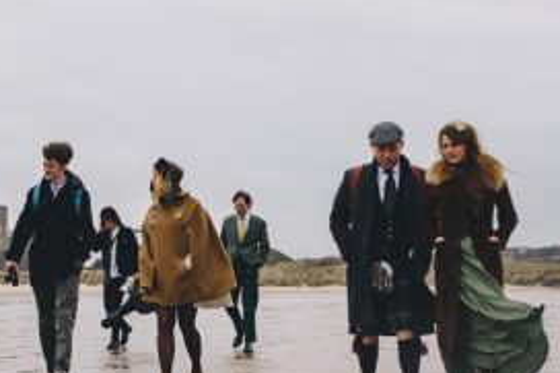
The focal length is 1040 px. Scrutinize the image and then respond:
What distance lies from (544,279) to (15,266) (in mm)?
62384

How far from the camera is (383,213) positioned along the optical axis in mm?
7441

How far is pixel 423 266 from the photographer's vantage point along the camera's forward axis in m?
7.34

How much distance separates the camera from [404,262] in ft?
24.1

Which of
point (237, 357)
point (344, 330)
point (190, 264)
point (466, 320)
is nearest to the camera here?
point (466, 320)

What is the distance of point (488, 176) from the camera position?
726 centimetres

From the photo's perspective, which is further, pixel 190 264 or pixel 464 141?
pixel 190 264

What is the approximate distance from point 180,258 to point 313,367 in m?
2.88

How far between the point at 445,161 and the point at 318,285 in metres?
60.4

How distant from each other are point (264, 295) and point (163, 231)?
38897 mm

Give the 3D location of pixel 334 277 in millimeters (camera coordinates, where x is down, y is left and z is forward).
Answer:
(6297, -3728, 73430)

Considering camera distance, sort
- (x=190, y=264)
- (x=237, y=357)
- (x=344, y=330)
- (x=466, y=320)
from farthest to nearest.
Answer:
(x=344, y=330) > (x=237, y=357) > (x=190, y=264) > (x=466, y=320)

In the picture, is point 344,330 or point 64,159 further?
point 344,330

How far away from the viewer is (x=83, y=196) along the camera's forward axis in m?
9.38

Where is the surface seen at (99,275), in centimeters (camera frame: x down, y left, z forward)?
(667, 1349, 7757)

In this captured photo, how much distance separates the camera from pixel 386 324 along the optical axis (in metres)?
7.39

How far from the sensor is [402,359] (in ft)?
23.5

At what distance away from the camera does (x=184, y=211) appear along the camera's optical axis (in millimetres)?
8912

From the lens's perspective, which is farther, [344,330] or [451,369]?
[344,330]

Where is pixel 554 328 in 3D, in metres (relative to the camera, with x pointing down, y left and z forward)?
(2.42, -4.66, 18.45)

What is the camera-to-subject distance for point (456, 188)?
7.24m

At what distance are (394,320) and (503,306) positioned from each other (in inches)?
28.9

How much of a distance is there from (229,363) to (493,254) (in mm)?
5017
